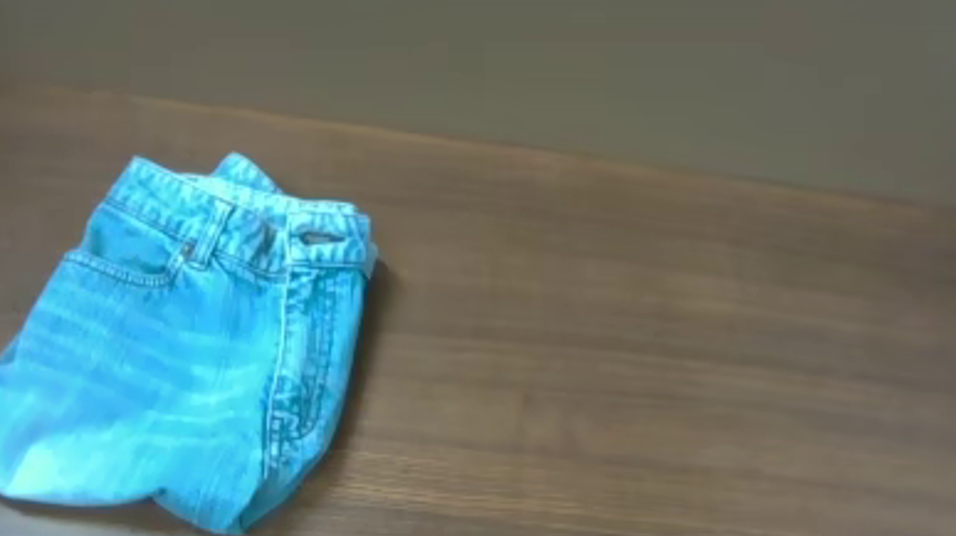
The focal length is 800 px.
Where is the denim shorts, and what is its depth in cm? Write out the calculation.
Position in the image: (159, 393)
Edge pixels: (65, 502), (317, 203)
Apparent span = √((317 - 65)² + (502 - 203)²) = 391 px
True span ≈ 25.4 cm
Distance = focal length · true span / apparent span = 800 · 25.4 / 391 = 52.0 cm
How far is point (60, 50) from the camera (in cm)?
69.9
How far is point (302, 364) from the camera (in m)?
0.511
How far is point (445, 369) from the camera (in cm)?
58.0
